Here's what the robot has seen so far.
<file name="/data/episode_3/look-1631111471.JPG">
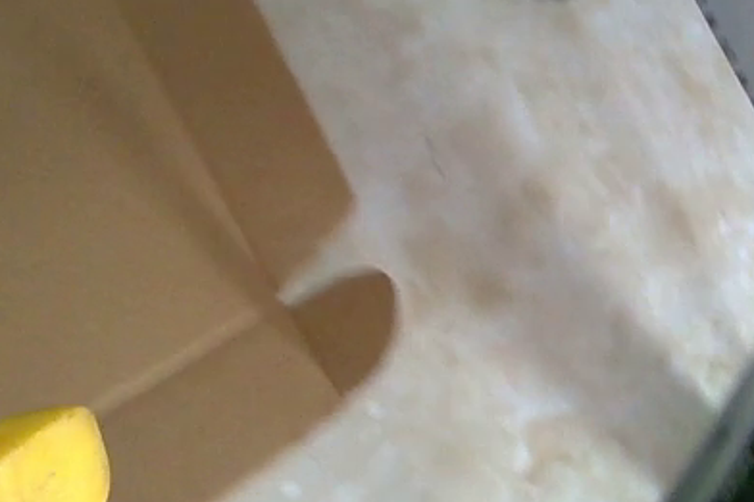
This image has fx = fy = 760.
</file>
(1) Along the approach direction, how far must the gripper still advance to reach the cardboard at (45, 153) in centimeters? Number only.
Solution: 17.1
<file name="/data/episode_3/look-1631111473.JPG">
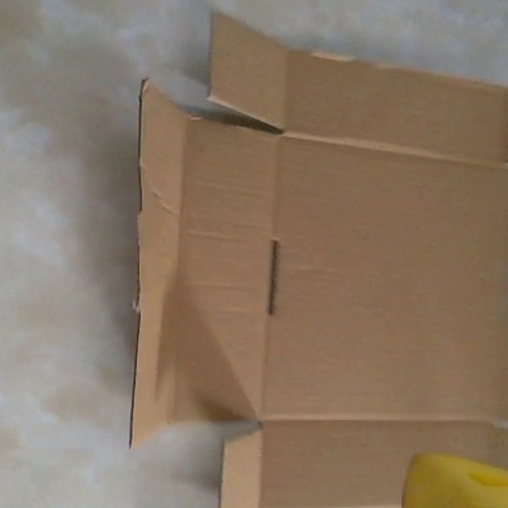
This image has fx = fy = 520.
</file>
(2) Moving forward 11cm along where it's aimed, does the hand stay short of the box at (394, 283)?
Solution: Yes.
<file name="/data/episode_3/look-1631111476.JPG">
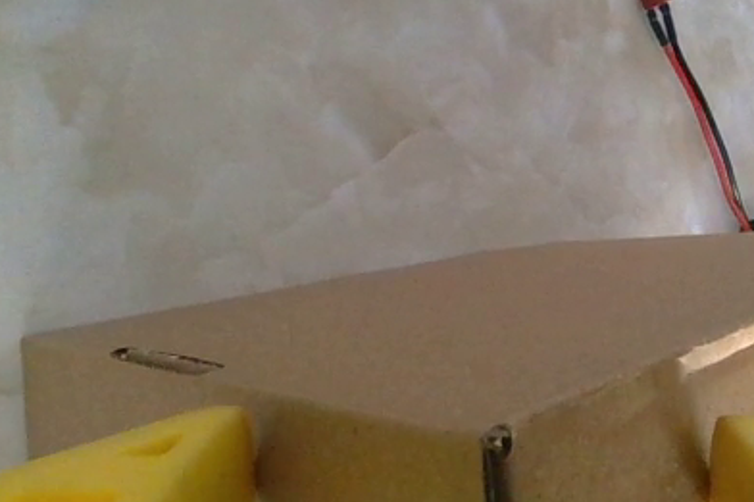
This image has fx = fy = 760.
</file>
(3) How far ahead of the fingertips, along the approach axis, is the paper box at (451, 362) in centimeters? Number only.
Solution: 1.0
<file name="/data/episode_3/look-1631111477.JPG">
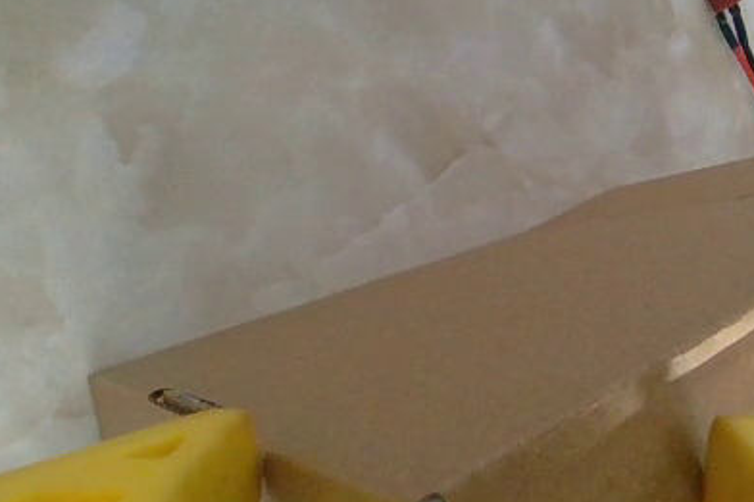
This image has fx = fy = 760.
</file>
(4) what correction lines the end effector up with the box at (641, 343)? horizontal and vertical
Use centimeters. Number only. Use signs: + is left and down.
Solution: (-2.2, -0.7)
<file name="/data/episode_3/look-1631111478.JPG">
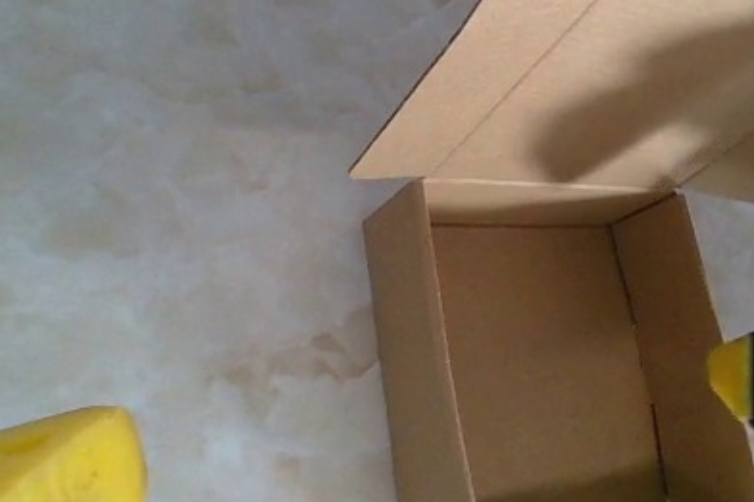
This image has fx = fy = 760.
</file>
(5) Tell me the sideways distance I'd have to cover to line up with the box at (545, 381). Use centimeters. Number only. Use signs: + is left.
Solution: -3.1
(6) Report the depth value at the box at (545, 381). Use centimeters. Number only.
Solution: 35.1
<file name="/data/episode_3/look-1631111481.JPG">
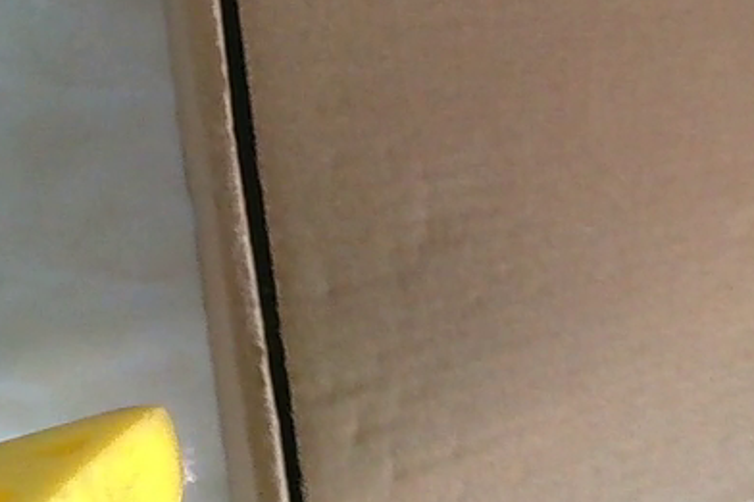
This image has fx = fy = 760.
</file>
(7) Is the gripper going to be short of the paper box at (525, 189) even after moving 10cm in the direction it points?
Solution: No.
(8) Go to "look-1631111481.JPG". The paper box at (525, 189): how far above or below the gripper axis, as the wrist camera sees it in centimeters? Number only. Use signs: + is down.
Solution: -1.2
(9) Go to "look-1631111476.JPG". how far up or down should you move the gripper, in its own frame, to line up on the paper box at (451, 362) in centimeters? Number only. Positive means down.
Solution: -0.6
